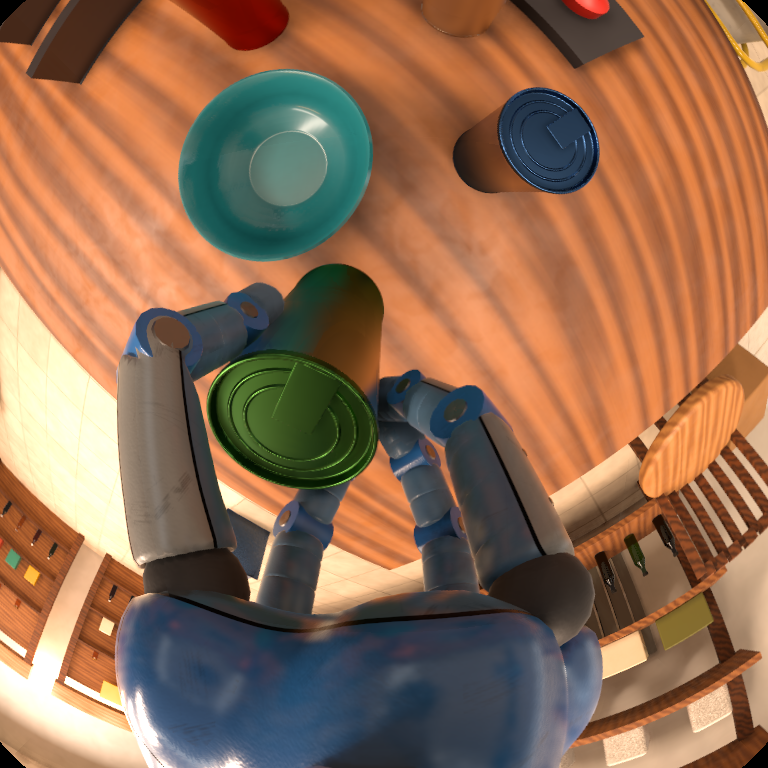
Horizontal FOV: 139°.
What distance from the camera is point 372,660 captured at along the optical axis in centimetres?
2.1

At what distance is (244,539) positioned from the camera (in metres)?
1.692

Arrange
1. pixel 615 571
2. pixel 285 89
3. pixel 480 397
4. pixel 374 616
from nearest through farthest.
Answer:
pixel 374 616
pixel 480 397
pixel 285 89
pixel 615 571

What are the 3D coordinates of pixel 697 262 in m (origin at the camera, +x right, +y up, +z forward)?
(0.364, 0.141, 0.218)

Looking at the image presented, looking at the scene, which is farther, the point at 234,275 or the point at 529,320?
the point at 529,320

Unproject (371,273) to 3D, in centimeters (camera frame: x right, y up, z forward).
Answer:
(-1.0, 9.1, 25.1)

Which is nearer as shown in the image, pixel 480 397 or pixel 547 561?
pixel 547 561

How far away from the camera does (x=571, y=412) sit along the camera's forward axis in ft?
1.086

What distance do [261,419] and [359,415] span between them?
33 millimetres

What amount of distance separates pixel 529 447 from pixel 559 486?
0.398ft

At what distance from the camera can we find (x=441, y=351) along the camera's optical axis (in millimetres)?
290

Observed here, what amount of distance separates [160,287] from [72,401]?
211.7cm

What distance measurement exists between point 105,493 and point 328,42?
3.200m

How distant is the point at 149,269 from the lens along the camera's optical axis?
23.8 cm

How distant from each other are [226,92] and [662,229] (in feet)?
1.304

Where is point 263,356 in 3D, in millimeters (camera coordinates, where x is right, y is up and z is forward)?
(-32, 7, 80)

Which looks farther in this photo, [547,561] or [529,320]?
[529,320]

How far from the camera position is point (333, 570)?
223.3cm

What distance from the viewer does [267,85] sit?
0.132 meters

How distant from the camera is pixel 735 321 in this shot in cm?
24.9

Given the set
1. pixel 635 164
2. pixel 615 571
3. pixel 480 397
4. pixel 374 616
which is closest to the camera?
pixel 374 616

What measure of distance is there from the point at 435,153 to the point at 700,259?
1.089 feet

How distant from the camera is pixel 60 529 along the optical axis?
2.448m
